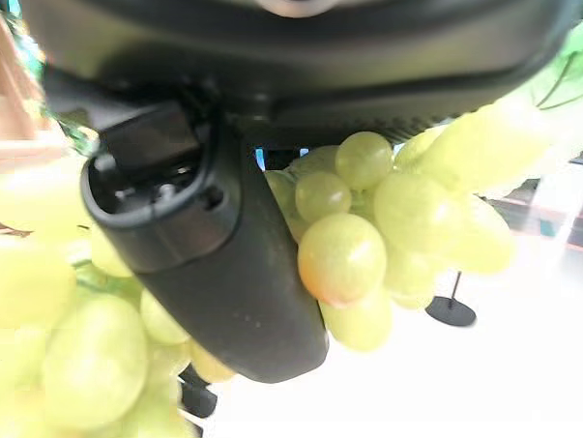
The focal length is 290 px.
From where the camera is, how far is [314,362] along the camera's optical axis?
0.332 feet

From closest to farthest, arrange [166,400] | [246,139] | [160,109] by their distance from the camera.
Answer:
[160,109] < [246,139] < [166,400]

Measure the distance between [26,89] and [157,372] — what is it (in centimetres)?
64.7

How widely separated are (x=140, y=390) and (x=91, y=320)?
2.9 cm

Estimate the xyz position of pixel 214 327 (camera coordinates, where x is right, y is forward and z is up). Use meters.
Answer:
(-0.022, 0.080, -0.030)

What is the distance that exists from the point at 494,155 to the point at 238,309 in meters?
0.077

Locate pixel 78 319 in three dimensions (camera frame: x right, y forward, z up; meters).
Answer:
(-0.061, 0.083, -0.029)

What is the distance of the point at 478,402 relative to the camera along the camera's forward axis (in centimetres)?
95.9

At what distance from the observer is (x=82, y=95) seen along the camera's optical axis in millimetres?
51

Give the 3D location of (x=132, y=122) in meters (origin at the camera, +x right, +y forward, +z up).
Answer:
(-0.028, 0.052, 0.017)

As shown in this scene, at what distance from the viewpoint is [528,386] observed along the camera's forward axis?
1.021 m

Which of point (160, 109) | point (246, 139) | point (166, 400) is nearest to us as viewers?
point (160, 109)

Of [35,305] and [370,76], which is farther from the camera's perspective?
[35,305]

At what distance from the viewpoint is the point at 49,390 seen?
0.077 meters

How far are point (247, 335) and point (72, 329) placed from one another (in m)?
0.049

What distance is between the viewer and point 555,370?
108.7 cm

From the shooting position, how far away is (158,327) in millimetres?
91

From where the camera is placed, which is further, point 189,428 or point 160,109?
point 189,428

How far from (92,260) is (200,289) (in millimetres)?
46

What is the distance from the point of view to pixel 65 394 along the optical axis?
0.248ft

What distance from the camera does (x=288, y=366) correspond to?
0.098 meters

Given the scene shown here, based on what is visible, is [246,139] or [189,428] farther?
[189,428]

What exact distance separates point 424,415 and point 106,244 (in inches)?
45.09
